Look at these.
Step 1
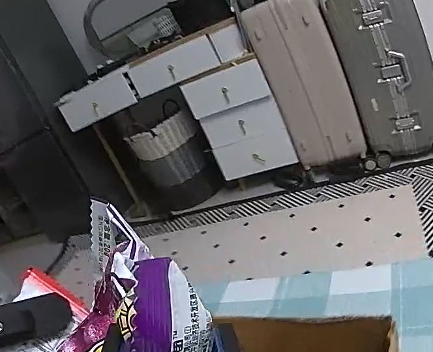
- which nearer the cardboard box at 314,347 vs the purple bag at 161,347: The purple bag.
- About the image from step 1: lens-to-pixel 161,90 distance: 1.73 m.
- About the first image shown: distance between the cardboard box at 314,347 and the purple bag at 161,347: 0.25 m.
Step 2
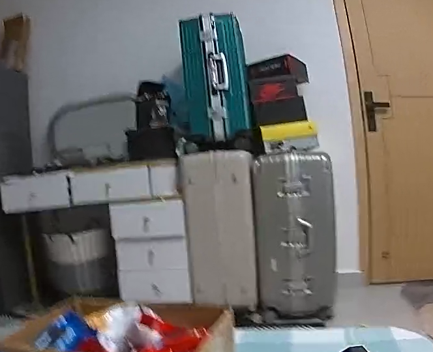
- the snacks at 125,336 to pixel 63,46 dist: 2.42 m.
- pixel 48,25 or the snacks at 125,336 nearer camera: The snacks at 125,336.
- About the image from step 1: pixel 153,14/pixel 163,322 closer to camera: Pixel 163,322.
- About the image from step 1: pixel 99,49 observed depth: 2.15 m.
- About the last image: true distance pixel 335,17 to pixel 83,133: 1.66 m.
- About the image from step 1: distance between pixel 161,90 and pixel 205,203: 0.59 m.
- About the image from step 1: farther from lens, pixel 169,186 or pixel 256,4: Pixel 169,186.
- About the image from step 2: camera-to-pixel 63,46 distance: 2.37 m.
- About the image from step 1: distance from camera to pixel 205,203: 1.95 m.
